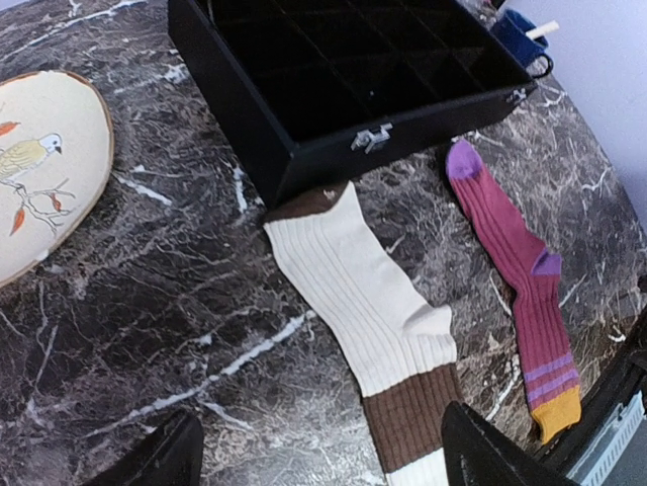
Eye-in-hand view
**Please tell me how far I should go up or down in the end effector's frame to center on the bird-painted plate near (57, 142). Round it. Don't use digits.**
Seven centimetres up.

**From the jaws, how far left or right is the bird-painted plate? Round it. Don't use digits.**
Twenty-one centimetres left.

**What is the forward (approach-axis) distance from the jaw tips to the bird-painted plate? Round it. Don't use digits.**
Seventeen centimetres.

